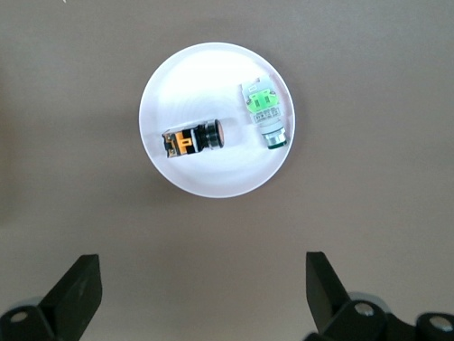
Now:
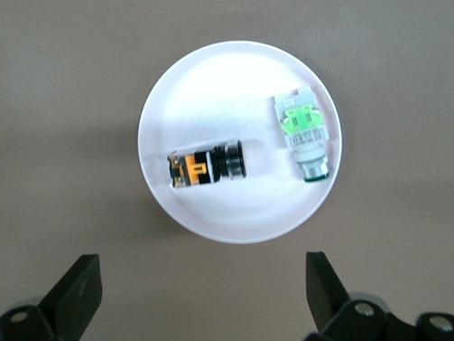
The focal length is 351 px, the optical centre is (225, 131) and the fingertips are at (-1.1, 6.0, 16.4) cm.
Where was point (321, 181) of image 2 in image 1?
[281, 147]
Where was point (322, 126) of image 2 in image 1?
[278, 105]
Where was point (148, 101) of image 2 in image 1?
[145, 92]
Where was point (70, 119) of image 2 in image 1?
[86, 108]
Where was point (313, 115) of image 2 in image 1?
[271, 97]
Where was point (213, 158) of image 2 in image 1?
[196, 134]
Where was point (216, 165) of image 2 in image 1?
[198, 139]
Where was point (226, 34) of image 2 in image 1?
[203, 37]
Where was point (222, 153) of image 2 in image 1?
[203, 129]
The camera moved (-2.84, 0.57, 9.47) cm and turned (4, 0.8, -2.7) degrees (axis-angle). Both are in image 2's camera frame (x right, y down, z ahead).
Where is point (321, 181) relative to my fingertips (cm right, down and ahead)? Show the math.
In image 1: (281, 147)
Lens distortion: small
With the camera's turn undone = (281, 147) rotated by (-4, -0.8, 2.7) degrees = (275, 174)
Shift in x = 275 − 321 = -46 px
Pixels from centre = 275 − 225 = 50 px
Depth = (focal length × move right − pixels from centre × move ahead) ÷ shift = (351 × (-2.84) − 50 × 9.47) ÷ (-46) = (-996.84 − 473.5) ÷ (-46) = -1470.34 ÷ (-46) = 32.0 cm
Right of the camera = (x − centre x) × depth ÷ focal length = (321 − 225) × 32.0 ÷ 351 = 8.8 cm
Down from the camera = (y − centre y) × depth ÷ focal length = (181 − 131) × 32.0 ÷ 351 = 4.6 cm
Offset = (right, down, depth) − fingertips = (8.8, 4.6, 32.0) − (-1.1, 6.0, 16.4) = (9.9, -1.4, 15.6) cm
Would closing now pinch that exact spot? no
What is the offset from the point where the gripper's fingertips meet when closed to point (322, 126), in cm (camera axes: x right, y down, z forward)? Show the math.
In image 1: (278, 105)
Lens distortion: small
With the camera's turn undone = (278, 105) rotated by (-4, -0.8, 2.7) degrees = (273, 132)
Shift in x = 273 − 322 = -49 px
Pixels from centre = 273 − 225 = 48 px
Depth = (focal length × move right − pixels from centre × move ahead) ÷ shift = (351 × (-2.84) − 48 × 9.47) ÷ (-49) = (-996.84 − 454.56) ÷ (-49) = -1451.4 ÷ (-49) = 29.6 cm
Right of the camera = (x − centre x) × depth ÷ focal length = (322 − 225) × 29.6 ÷ 351 = 8.2 cm
Down from the camera = (y − centre y) × depth ÷ focal length = (126 − 131) × 29.6 ÷ 351 = -0.4 cm
Offset = (right, down, depth) − fingertips = (8.2, -0.4, 29.6) − (-1.1, 6.0, 16.4) = (9.3, -6.4, 13.2) cm
Would closing now pinch that exact spot? no
